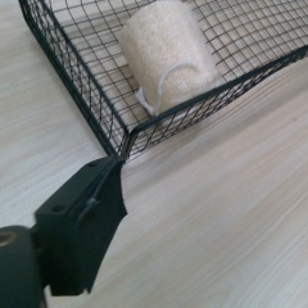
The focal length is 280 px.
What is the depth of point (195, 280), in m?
0.216
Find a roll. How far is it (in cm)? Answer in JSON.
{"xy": [171, 53], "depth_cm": 19.5}
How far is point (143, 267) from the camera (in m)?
0.206
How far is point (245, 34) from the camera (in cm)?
31.1
